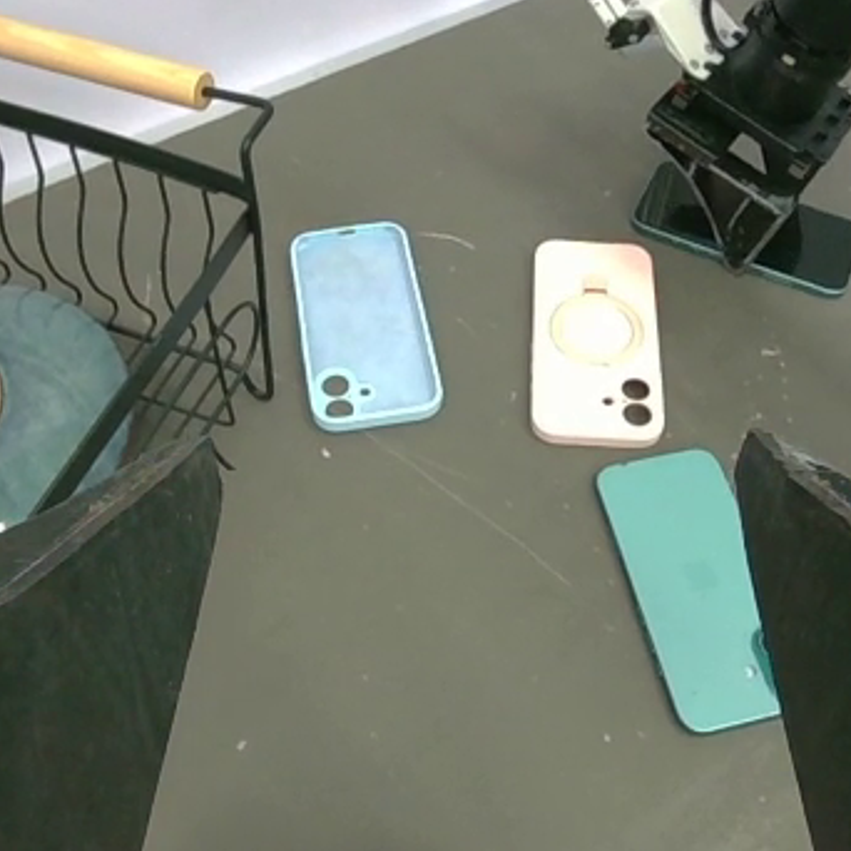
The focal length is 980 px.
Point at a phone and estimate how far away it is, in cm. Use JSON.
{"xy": [812, 257], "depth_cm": 63.6}
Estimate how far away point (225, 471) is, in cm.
53.9
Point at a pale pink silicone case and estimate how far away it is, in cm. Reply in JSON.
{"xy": [595, 332], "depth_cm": 59.1}
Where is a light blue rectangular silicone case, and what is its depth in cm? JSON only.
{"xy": [359, 297], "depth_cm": 61.3}
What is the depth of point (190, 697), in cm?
46.0
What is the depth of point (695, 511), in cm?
52.0
